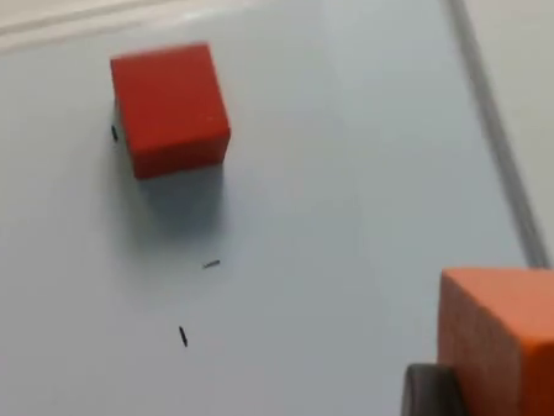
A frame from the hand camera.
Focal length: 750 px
foreground pick, point (137, 90) vs point (323, 82) = Point (137, 90)
point (289, 19) or point (495, 383) farther away = Point (289, 19)
depth at point (405, 135) = 17.7 in
point (406, 164) depth estimate = 17.5 in
point (202, 190) distance from lens = 16.6 in
straight-line distance point (405, 135) to point (137, 90) = 6.5 in
